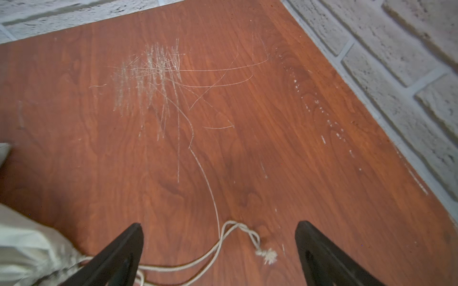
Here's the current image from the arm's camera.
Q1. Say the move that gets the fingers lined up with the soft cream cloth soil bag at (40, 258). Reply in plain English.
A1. The horizontal and vertical correction to target the soft cream cloth soil bag at (40, 258) is 7.0 in to the left and 3.2 in down.

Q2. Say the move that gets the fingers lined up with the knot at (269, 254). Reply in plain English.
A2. The horizontal and vertical correction to target the knot at (269, 254) is 2.0 in to the right and 3.5 in down.

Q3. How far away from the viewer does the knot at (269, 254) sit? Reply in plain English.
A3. The range from the camera to the knot at (269, 254) is 6.7 in.

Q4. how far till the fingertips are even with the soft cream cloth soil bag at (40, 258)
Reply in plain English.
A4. The soft cream cloth soil bag at (40, 258) lies ahead of the gripper tips, along the gripper axis, by 1.1 in.

